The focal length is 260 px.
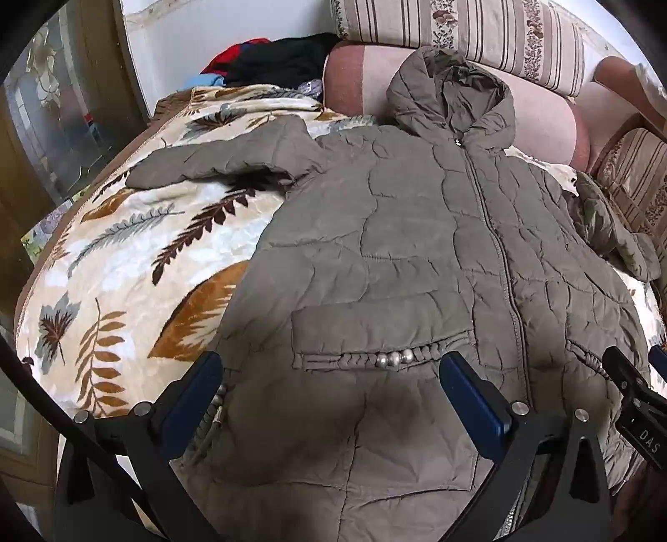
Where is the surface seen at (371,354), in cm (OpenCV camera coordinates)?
(2.8, 5.3, 17.5)

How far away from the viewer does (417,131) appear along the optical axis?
1.235 ft

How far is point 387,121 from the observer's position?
17.72 inches

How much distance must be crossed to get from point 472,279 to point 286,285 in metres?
0.17

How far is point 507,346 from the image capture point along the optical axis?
0.17 meters

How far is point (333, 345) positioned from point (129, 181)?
1.584 feet

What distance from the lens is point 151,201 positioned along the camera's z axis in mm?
325

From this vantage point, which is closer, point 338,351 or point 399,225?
point 338,351

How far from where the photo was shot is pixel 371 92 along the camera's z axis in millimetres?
481

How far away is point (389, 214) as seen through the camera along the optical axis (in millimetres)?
261

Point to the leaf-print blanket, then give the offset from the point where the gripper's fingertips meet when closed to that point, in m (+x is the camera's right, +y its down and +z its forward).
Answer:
(125,259), offset (-0.277, -0.062, 0.132)

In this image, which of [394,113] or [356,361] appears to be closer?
[356,361]

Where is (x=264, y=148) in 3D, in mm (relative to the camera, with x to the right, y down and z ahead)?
(-80, -157, 273)

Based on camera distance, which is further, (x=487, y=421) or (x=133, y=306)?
(x=133, y=306)

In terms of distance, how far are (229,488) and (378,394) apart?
0.12 metres

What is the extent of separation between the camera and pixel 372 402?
0.16 m

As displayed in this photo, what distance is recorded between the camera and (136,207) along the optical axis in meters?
0.32

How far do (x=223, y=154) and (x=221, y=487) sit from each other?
373 mm
